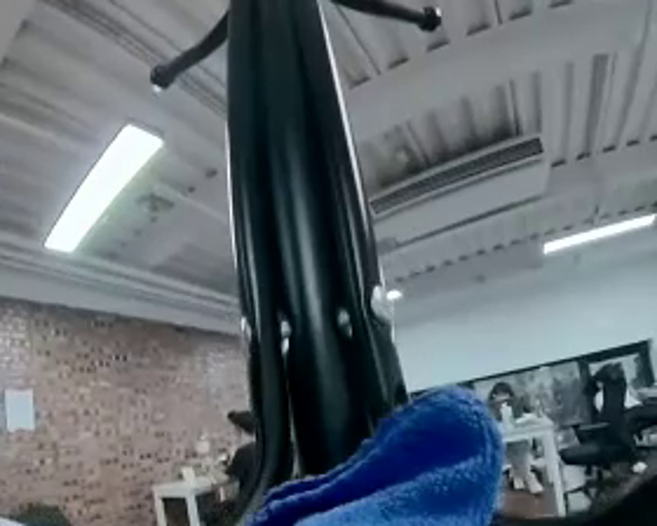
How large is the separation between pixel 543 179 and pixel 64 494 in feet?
15.31

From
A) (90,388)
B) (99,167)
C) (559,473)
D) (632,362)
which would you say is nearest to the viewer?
(99,167)

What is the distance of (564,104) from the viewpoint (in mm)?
2429

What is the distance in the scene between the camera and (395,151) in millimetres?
2875

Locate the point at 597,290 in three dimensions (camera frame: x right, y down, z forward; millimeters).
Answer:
(3437, 154, 3928)

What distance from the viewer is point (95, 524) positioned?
211.5 centimetres

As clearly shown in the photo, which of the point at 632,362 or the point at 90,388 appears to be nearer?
the point at 90,388

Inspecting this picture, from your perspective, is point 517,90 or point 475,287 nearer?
point 517,90

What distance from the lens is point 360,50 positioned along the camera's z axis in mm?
2049

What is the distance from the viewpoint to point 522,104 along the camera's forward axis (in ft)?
8.06

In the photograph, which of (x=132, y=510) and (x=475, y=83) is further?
(x=132, y=510)

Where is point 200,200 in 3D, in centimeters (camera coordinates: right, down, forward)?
(-101.6, -52.4, 288.3)

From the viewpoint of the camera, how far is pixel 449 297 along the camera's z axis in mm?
4813

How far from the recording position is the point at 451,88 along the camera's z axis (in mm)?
1975

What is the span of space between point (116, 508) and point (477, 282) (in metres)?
4.85

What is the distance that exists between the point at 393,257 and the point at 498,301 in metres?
1.82

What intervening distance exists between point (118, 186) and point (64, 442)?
2.15 m

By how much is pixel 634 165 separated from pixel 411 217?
2.18 metres

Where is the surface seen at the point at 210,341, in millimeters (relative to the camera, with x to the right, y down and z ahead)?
(-1440, 895, 4123)

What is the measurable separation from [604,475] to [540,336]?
223.2 cm

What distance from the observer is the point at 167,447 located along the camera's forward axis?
10.093 ft

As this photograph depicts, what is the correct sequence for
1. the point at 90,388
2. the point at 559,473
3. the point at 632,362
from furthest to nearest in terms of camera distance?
the point at 632,362 → the point at 90,388 → the point at 559,473

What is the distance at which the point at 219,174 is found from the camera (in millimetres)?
2797
